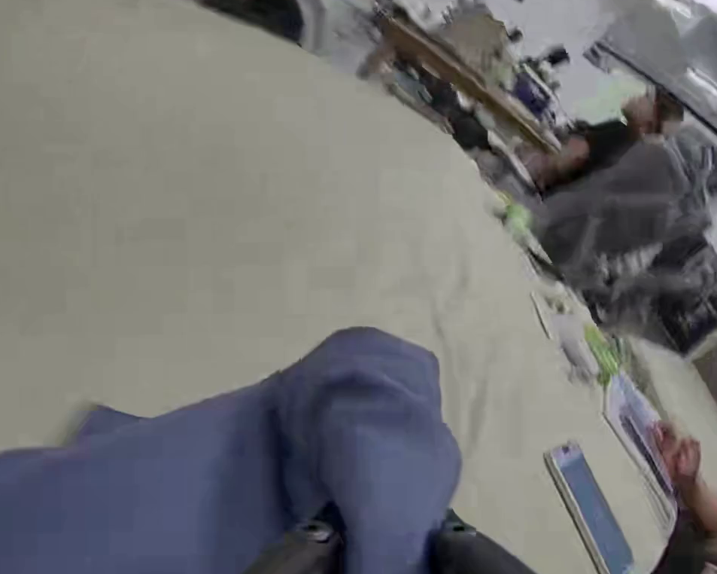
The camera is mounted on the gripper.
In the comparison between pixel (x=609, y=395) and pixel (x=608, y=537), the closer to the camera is pixel (x=608, y=537).
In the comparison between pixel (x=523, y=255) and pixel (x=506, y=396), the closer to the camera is pixel (x=506, y=396).
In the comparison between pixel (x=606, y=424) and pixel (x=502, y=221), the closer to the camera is pixel (x=606, y=424).
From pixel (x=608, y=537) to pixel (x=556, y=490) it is 8.8 cm.
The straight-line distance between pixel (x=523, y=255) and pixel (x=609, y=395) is 25.1 cm.
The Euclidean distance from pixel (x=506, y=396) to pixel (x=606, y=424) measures 21.1 cm.
